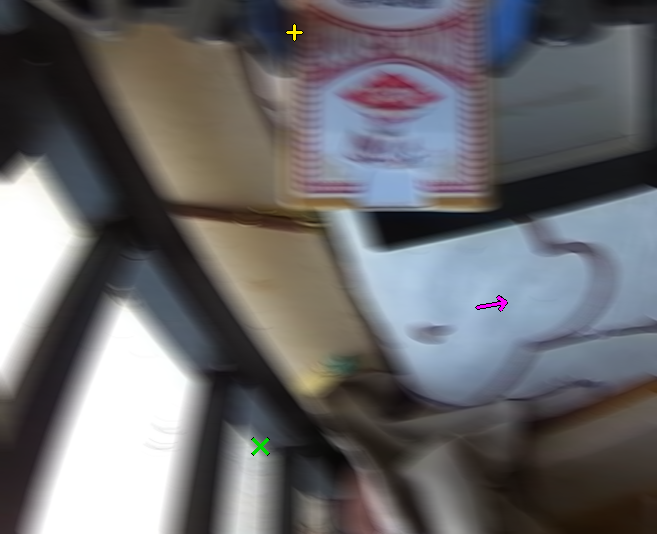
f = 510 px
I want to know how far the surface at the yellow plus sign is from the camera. 4.8 inches.
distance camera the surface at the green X 18.4 inches.
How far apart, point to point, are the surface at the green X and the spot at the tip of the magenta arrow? 10.4 inches.
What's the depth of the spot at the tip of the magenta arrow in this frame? 16.5 inches.
